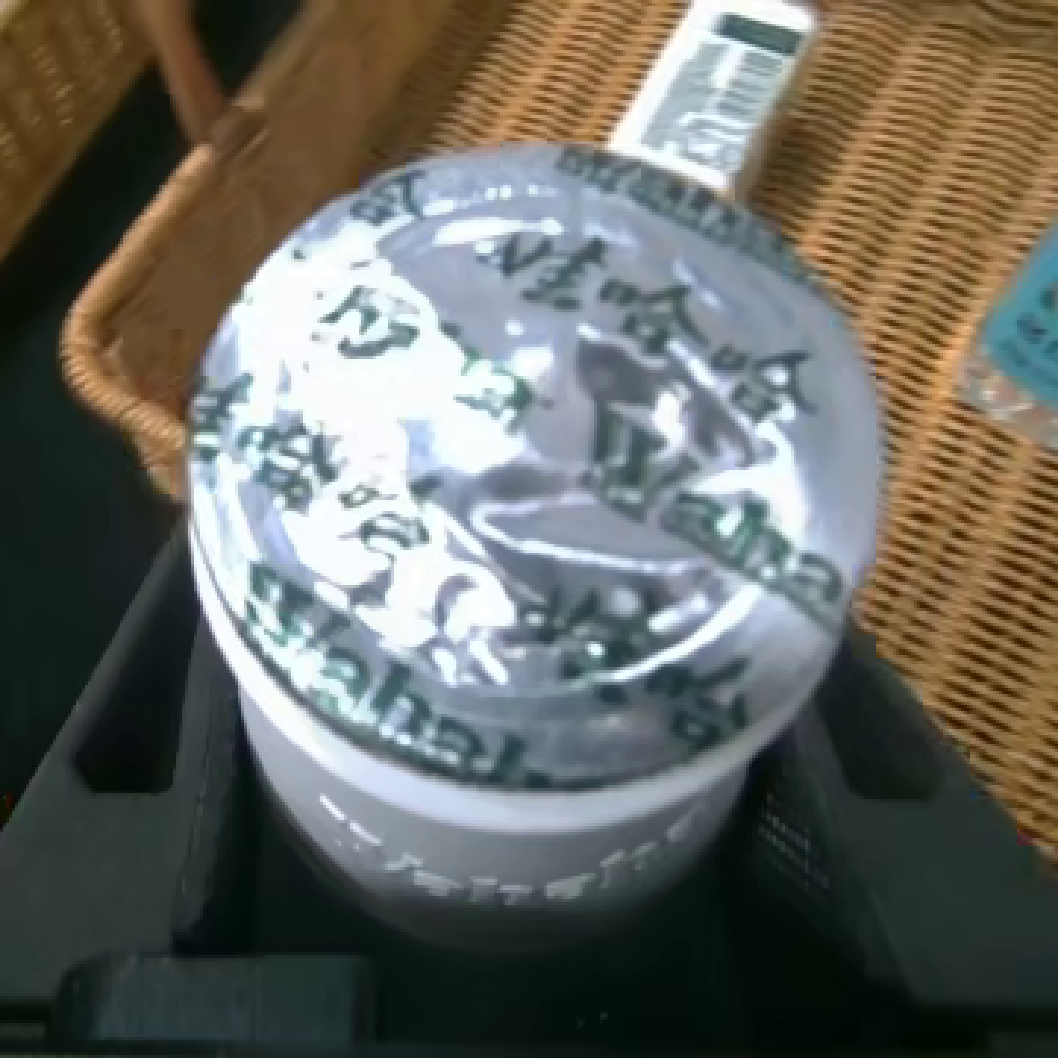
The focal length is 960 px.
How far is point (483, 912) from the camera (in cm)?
8.9
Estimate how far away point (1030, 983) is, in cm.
7.5
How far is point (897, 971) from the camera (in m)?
0.08
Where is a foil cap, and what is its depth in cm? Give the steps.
Position in the image: (539, 430)
Edge pixels: (192, 465), (880, 465)
Span in pixels = 880 - 192 = 688 px
Actual span ≈ 5.7 cm
Depth = focal length · actual span / span in pixels = 960 · 5.7 / 688 = 8.0 cm
